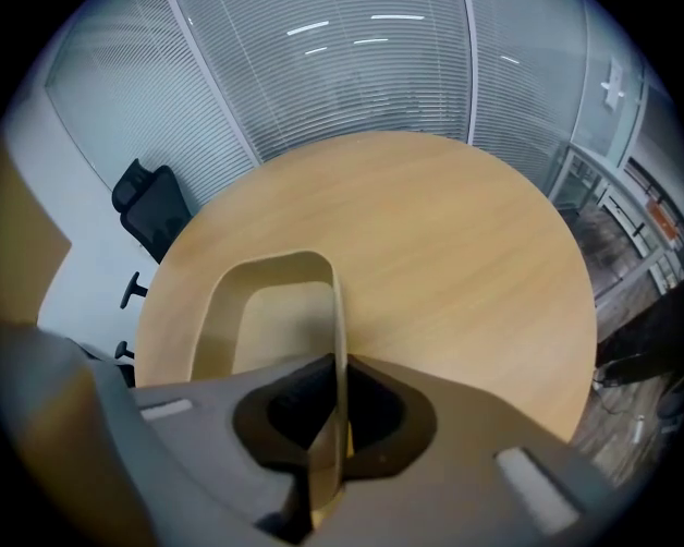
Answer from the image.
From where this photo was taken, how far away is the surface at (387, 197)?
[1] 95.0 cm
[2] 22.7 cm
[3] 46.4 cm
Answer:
2
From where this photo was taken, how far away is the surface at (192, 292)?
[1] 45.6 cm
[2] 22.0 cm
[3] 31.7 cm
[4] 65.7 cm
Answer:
2
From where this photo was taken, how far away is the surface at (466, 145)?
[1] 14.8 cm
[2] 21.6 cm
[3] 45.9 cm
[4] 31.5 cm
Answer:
4
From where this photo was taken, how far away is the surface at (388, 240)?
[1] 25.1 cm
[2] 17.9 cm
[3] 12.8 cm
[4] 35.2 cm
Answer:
2
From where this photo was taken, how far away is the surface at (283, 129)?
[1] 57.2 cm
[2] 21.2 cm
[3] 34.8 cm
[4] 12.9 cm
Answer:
1
